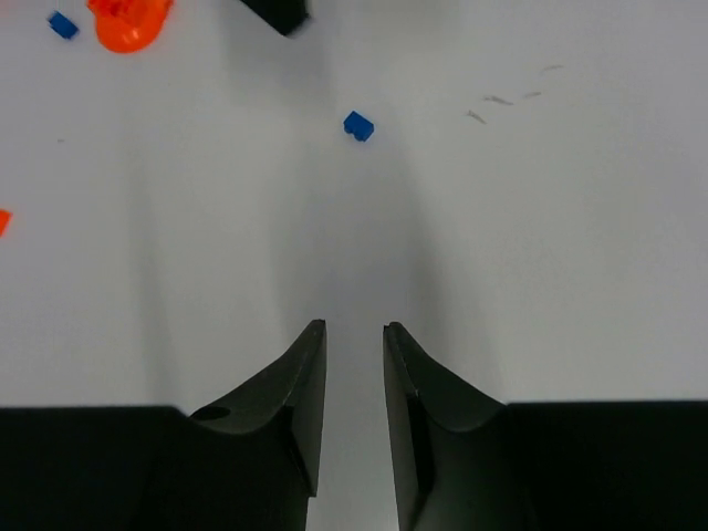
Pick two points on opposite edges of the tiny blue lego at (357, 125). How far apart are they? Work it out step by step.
True size ≈ 1.8 cm
Endpoints: (346, 118), (370, 135)
Size in pixels = √((370 - 346)² + (135 - 118)²) = 29 px
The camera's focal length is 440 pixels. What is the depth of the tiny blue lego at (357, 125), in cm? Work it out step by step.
Depth = focal length × true size / size in pixels = 440 × 1.8 / 29 = 27.3 cm
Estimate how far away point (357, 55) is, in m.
0.271
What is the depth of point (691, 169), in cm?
24.2
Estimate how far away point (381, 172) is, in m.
0.255
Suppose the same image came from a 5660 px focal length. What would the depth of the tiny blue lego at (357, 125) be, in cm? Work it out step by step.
Depth = focal length × true size / size in pixels = 5660 × 1.8 / 29 = 351.3 cm
